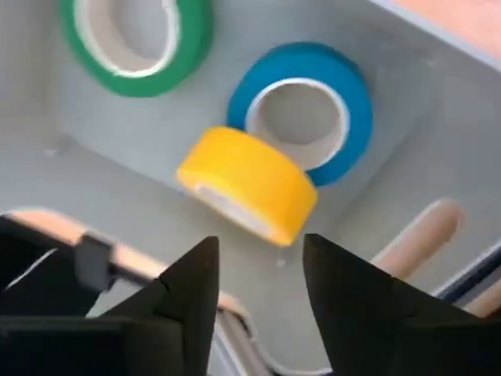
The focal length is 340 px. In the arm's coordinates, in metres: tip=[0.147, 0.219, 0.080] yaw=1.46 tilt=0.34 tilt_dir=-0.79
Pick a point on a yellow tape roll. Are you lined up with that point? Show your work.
Yellow tape roll: at (247, 183)
Going straight down, the gripper lands at: (273, 181)
Gap right in the picture ≈ -0.010 m
Gap up in the picture ≈ 0.000 m
Picture right, in the arm's axes = (cos(yaw), sin(yaw)) = (cos(1.46), sin(1.46)) = (0.111, 0.994)
Picture up, in the arm's axes = (-sin(yaw), cos(yaw)) = (-0.994, 0.111)
Move = gap right × picture right + gap up × picture up = -0.010 × (0.111, 0.994) + 0.000 × (-0.994, 0.111) = (-0.001, -0.010) m
Goal = tip + move = (0.147, 0.219) + (-0.001, -0.010) = (0.146, 0.209) m
Length of the move = √((-0.001)² + (-0.010)²) = 0.010 m
Lined up (within 0.02 m)? 0.010 < 0.02, so yes
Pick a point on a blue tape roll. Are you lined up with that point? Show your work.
Blue tape roll: at (303, 104)
Going straight down, the gripper lands at: (273, 181)
Gap right in the picture ≈ 0.008 m
Gap up in the picture ≈ 0.015 m
Picture right, in the arm's axes = (cos(yaw), sin(yaw)) = (cos(1.46), sin(1.46)) = (0.111, 0.994)
Picture up, in the arm's axes = (-sin(yaw), cos(yaw)) = (-0.994, 0.111)
Move = gap right × picture right + gap up × picture up = 0.008 × (0.111, 0.994) + 0.015 × (-0.994, 0.111) = (-0.014, 0.010) m
Goal = tip + move = (0.147, 0.219) + (-0.014, 0.010) = (0.133, 0.229) m
Length of the move = √((-0.014)² + 0.010²) = 0.017 m
Lined up (within 0.02 m)? 0.017 < 0.02, so yes
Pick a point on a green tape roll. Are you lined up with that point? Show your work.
Green tape roll: at (138, 39)
Going straight down, the gripper lands at: (273, 181)
Gap right in the picture ≈ -0.078 m
Gap up in the picture ≈ 0.041 m
Picture right, in the arm's axes = (cos(yaw), sin(yaw)) = (cos(1.46), sin(1.46)) = (0.111, 0.994)
Picture up, in the arm's axes = (-sin(yaw), cos(yaw)) = (-0.994, 0.111)
Move = gap right × picture right + gap up × picture up = -0.078 × (0.111, 0.994) + 0.041 × (-0.994, 0.111) = (-0.049, -0.073) m
Goal = tip + move = (0.147, 0.219) + (-0.049, -0.073) = (0.098, 0.146) m
Length of the move = √((-0.049)² + (-0.073)²) = 0.088 m
Lined up (within 0.02 m)? 0.088 ≥ 0.02, so no
